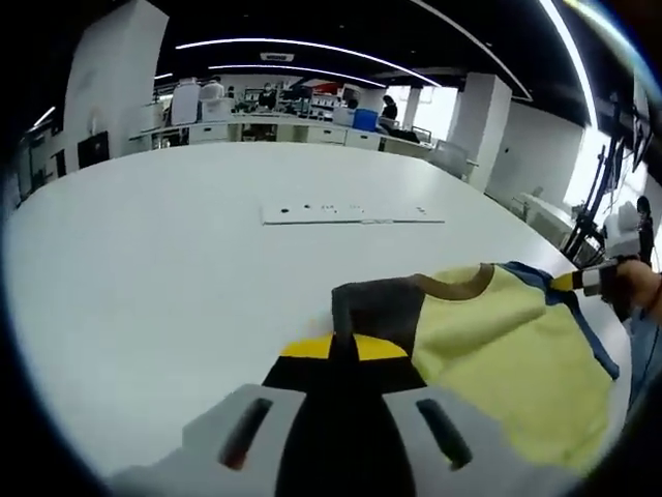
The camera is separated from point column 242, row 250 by 20.1 cm.
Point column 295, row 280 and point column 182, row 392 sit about 12.9 cm from each other.
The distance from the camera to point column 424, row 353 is 12.6 cm.
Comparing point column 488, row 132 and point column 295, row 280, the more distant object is point column 488, row 132.
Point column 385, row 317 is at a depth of 14.0 cm.
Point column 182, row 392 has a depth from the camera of 8.0 cm.
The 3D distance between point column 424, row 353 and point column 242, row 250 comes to 18.4 cm.
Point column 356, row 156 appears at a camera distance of 67.8 cm.
